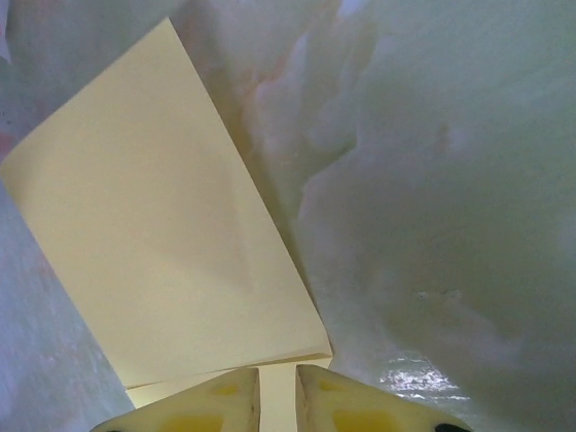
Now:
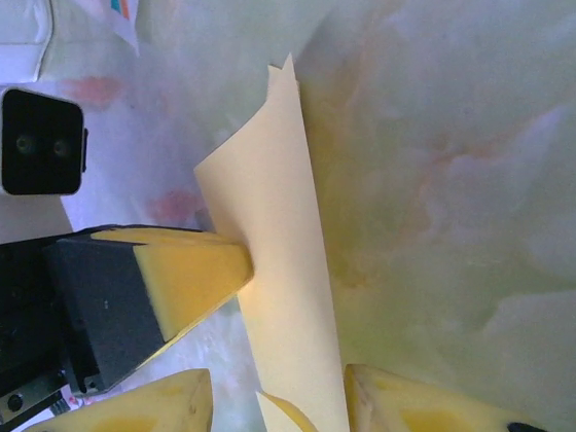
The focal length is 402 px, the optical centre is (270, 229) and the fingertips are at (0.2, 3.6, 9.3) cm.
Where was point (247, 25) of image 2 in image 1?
[106, 21]
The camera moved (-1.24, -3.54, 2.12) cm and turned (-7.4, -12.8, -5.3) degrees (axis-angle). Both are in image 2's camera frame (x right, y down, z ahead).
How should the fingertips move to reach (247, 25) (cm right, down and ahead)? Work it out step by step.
Match in image 1: (106, 21)
Lens distortion: small
Without the rotation = (106, 21) rotated by (7.4, 12.8, 5.3) degrees = (217, -45)
Disparity in y = -45 − 25 = -70 px
Pixels from centre = -45 − 229 = -274 px
Depth = (focal length × move down − pixels from centre × move ahead) ÷ disparity = (402 × (-3.54) − (-274) × 2.12) ÷ (-70) = (-1423.08 − (-580.88)) ÷ (-70) = -842.2 ÷ (-70) = 12.0 cm
Right of the camera = (x − centre x) × depth ÷ focal length = (247 − 270) × 12.0 ÷ 402 = -0.7 cm
Down from the camera = (y − centre y) × depth ÷ focal length = (25 − 229) × 12.0 ÷ 402 = -6.1 cm
From the fingertips = (right, down, depth) − fingertips = (-0.7, -6.1, 12.0) − (0.2, 3.6, 9.3) = (-0.9, -9.7, 2.7) cm
Would closing now pinch that exact spot? no
